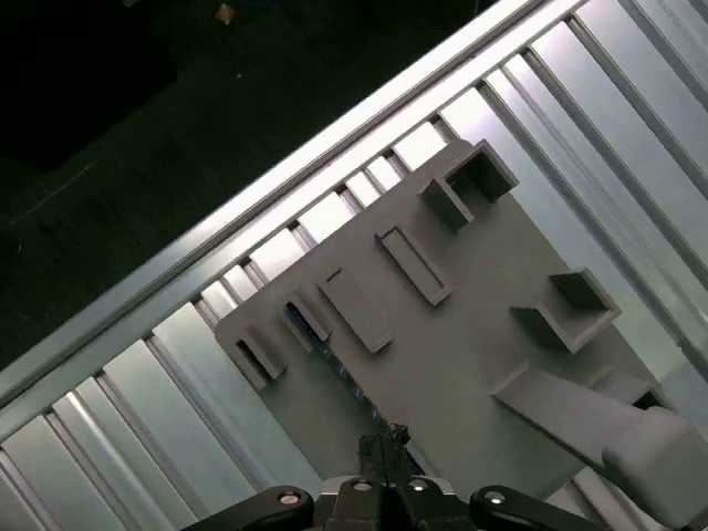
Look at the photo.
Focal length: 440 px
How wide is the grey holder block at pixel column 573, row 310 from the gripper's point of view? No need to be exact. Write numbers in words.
Forty-nine millimetres
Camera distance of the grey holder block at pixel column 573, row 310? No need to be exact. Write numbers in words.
Two hundred seventy-six millimetres
